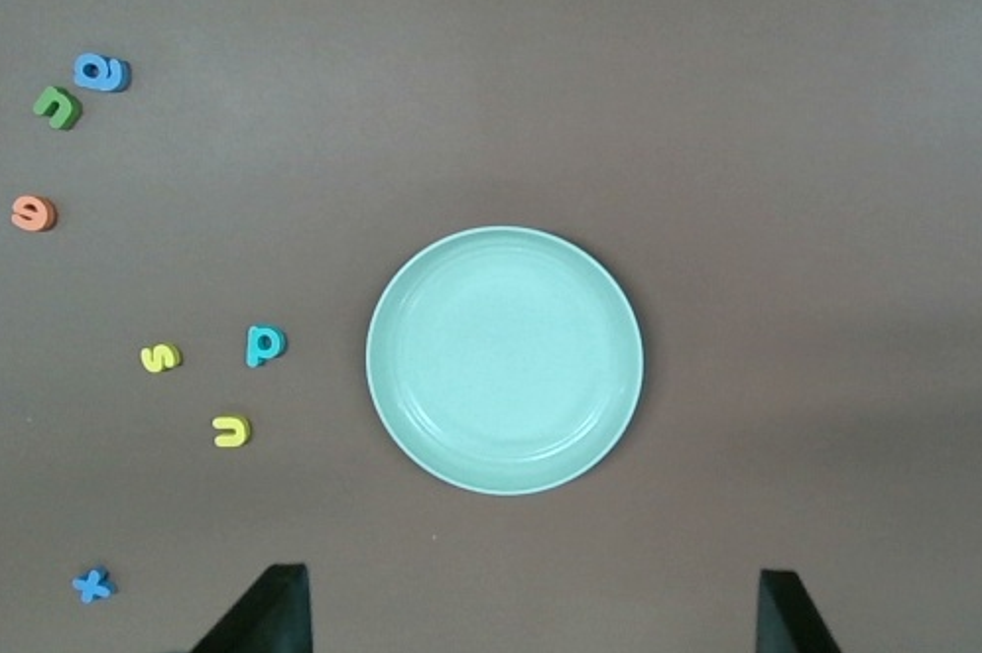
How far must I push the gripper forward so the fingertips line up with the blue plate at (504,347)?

around 0.403 metres

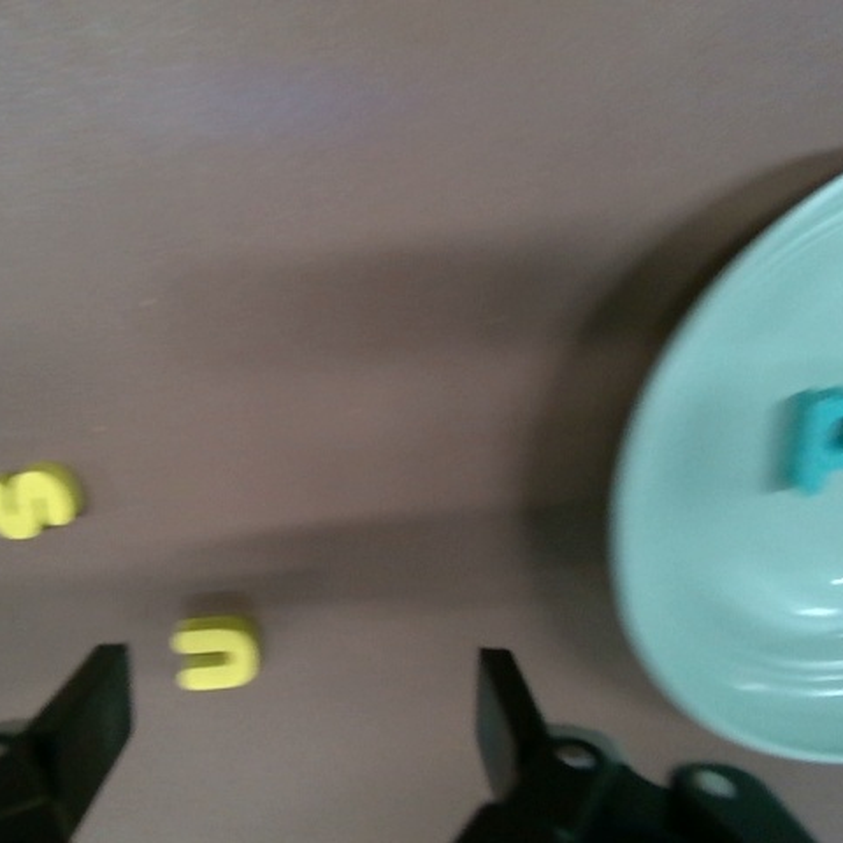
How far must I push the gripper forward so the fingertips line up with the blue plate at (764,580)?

around 0.056 metres

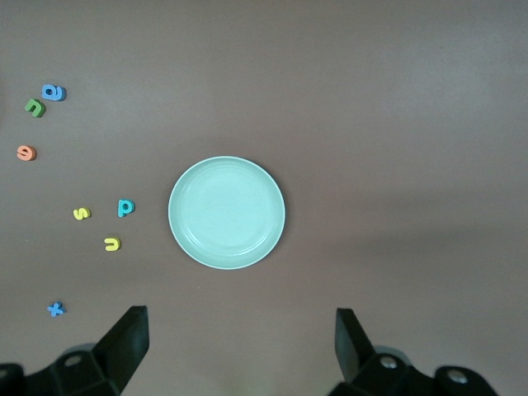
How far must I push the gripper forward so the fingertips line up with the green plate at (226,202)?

around 0.400 metres

